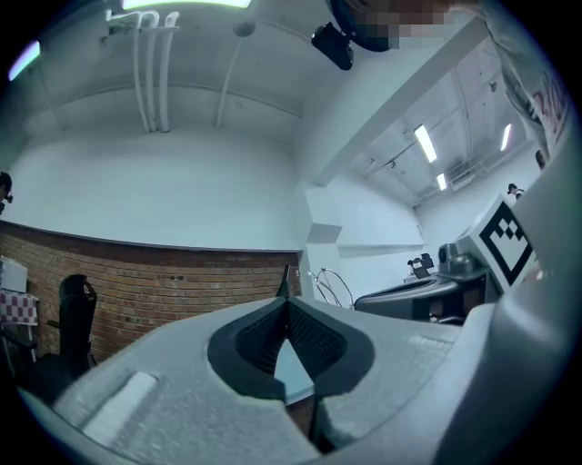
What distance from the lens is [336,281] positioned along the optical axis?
1.289 metres

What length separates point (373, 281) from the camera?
1.925m

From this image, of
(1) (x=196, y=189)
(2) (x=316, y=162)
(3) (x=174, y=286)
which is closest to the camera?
(3) (x=174, y=286)

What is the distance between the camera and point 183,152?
1.126m

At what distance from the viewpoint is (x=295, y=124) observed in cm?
174.1

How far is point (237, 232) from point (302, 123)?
72.28 inches

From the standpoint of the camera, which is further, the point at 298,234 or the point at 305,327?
the point at 298,234

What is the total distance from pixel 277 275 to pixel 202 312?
72.2cm

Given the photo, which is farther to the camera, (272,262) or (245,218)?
(272,262)

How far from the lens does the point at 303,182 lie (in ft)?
4.725

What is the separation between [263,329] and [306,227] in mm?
1254

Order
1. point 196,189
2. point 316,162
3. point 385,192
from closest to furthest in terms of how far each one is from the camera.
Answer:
point 196,189 → point 316,162 → point 385,192

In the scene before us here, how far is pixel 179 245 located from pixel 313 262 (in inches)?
44.59

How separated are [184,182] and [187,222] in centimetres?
42.9

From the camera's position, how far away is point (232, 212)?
3.800 feet

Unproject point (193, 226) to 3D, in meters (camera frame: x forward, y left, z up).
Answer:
(0.952, 0.768, 0.039)

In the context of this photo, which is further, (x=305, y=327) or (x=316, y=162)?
(x=316, y=162)

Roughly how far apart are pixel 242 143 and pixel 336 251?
1796 millimetres

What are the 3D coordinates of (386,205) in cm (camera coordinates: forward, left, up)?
(299.4, -240.7, 64.9)

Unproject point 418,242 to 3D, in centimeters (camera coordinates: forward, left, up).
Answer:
(348.2, -414.0, -33.9)

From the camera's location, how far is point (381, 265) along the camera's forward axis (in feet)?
7.160

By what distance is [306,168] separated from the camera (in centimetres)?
159.8

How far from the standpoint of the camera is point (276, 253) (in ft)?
4.434
